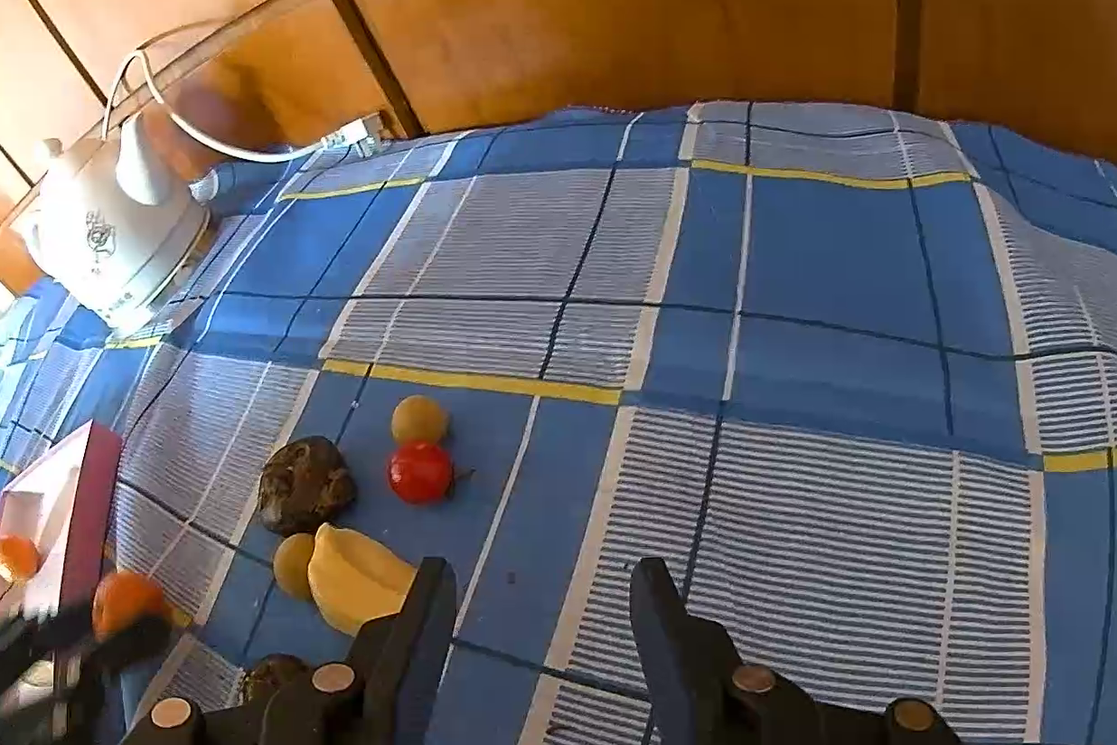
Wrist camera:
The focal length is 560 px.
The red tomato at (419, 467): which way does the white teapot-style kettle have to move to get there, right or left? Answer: right
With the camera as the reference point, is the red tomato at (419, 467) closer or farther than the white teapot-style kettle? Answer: closer
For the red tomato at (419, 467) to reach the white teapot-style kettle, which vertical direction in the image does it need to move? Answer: up
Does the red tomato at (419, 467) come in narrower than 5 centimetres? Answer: yes
